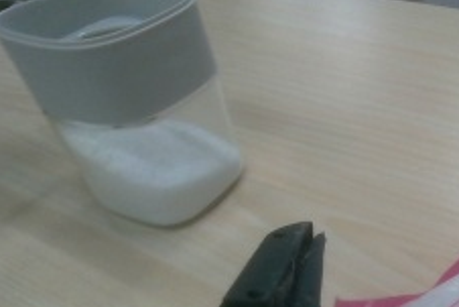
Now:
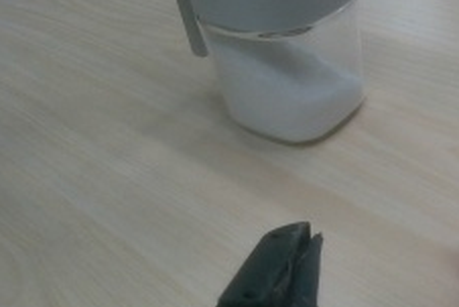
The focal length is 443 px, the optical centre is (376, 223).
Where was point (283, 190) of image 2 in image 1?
[149, 280]
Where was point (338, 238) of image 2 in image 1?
out of view
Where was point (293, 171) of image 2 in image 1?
[162, 258]
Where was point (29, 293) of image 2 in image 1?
out of view
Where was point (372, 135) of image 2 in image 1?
[250, 210]
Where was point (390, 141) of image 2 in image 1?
[268, 216]
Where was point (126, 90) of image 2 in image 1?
out of view
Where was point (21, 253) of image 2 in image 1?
out of view
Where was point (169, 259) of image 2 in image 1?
out of view
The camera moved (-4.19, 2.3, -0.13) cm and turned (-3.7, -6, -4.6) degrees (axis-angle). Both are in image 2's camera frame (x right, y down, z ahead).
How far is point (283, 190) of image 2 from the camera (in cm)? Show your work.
In image 1: (149, 280)
Lens distortion: small
Corrected for the turn = (149, 280) rotated by (3.7, 6, 4.6) degrees = (203, 234)
Parallax in x = 203 - 283 = -80 px
Pixels from centre = 203 - 376 = -173 px
Depth = (focal length × move right - pixels from centre × move ahead) / parallax = (443 × (-4.19) - (-173) × (-0.13)) / (-80) = (-1856.17 - 22.49) / (-80) = -1878.66 / (-80) = 23.5 cm
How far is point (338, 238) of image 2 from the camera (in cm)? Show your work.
In image 1: out of view, so can't triangulate
Depth ≈ 20.7 cm
